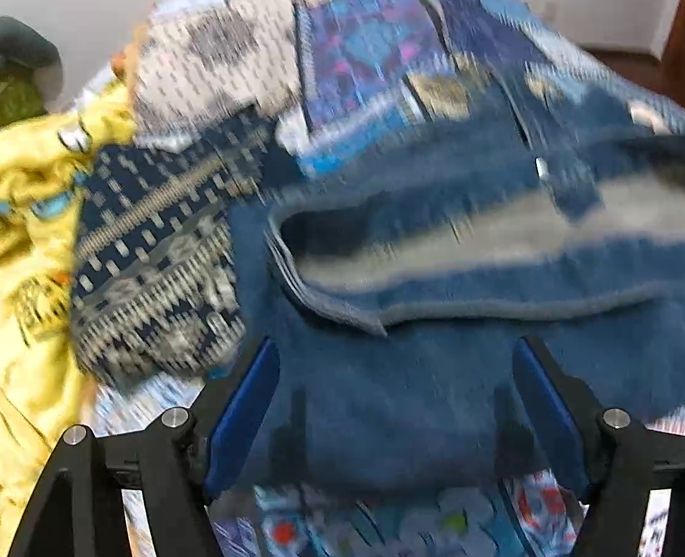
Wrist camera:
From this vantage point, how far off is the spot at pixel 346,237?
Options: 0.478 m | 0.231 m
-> 0.231 m
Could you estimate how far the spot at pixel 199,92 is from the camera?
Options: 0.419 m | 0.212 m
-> 0.419 m
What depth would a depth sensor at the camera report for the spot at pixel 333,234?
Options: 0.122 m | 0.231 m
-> 0.231 m
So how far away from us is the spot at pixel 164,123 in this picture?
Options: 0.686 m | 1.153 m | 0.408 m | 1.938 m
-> 0.408 m
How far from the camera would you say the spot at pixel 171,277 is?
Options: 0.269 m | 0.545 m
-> 0.269 m
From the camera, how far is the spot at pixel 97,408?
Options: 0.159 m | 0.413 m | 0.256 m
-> 0.256 m
